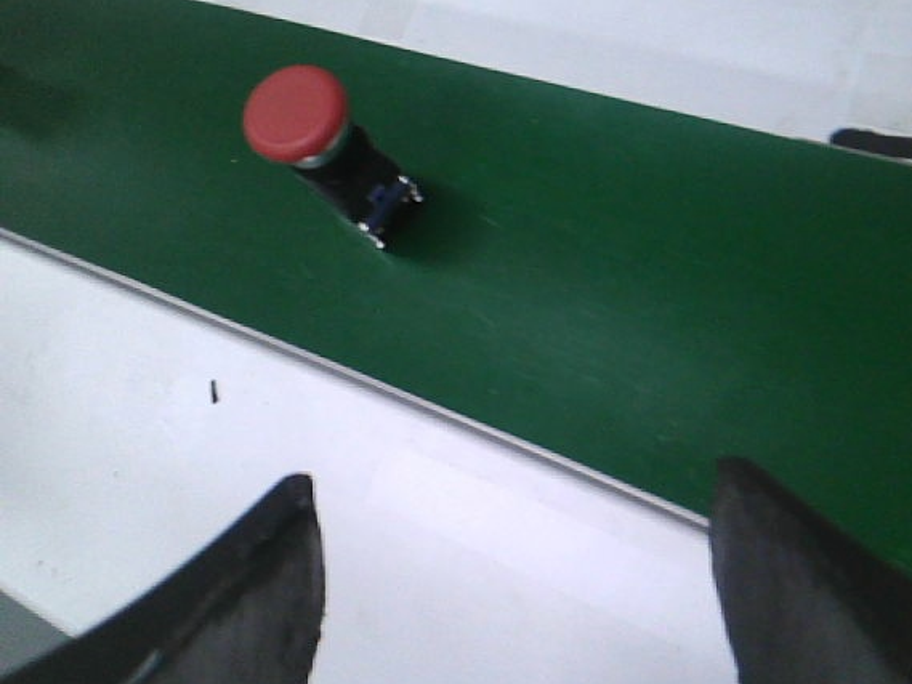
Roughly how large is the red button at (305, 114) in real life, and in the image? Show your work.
Real size ≈ 3.4 cm
Edge pixels: (244, 114), (347, 114)
Size in pixels = 347 - 244 = 103 px
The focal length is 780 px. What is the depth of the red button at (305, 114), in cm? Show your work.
Distance = focal length * real size / size in pixels = 780 * 3.4 / 103 = 25.7 cm
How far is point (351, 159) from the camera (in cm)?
27.7
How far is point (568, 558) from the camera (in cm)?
34.3
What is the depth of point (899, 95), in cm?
37.3
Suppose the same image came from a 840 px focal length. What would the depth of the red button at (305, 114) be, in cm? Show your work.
Distance = focal length * real size / size in pixels = 840 * 3.4 / 103 = 27.7 cm
